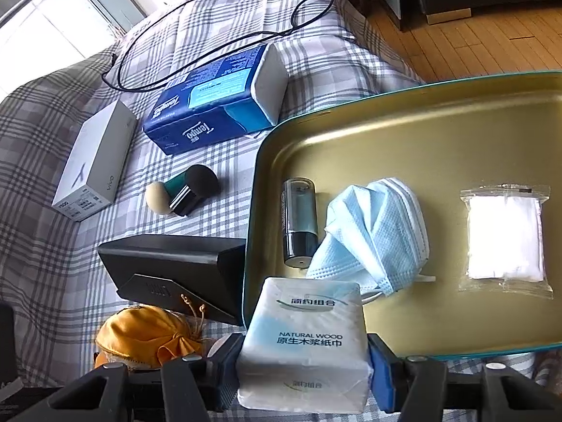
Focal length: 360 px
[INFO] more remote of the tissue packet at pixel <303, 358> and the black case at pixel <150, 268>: The black case
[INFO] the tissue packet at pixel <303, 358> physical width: 4.2 cm
